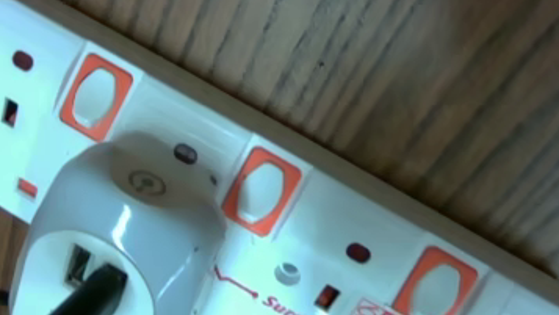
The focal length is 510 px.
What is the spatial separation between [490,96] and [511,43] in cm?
1.4

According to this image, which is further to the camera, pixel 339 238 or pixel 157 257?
pixel 339 238

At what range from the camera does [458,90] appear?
142 mm

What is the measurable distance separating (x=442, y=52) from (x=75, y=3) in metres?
0.112

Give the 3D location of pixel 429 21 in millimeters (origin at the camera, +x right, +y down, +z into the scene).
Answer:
(40, -36, 138)

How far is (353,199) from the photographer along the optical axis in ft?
0.456

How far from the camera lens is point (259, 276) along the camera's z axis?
0.147 meters

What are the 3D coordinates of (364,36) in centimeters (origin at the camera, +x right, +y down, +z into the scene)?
(2.3, -3.3, 14.3)

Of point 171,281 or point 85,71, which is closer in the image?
point 171,281

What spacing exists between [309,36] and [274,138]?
0.031m

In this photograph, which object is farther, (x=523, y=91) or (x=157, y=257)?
(x=523, y=91)

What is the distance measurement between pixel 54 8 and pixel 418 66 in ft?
0.355

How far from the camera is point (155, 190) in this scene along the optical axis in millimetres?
122

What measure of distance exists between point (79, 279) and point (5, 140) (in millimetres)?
58

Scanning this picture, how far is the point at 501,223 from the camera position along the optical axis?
15.1cm

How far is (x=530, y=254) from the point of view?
15.2 cm

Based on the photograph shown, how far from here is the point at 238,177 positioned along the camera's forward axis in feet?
0.463

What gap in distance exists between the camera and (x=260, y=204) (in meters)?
0.141

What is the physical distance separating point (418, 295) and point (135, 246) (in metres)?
0.077

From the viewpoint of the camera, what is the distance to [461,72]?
141mm

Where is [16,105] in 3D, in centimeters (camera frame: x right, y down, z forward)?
(-7.9, -1.5, 14.9)
